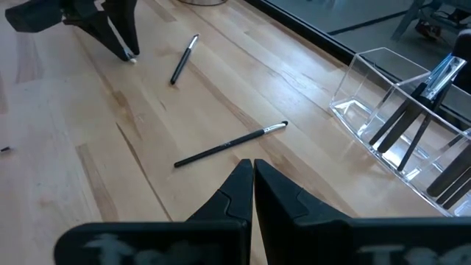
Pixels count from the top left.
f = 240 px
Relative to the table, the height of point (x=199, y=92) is 0 inches.
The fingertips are 4 inches off the table.
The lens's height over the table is 8 inches.
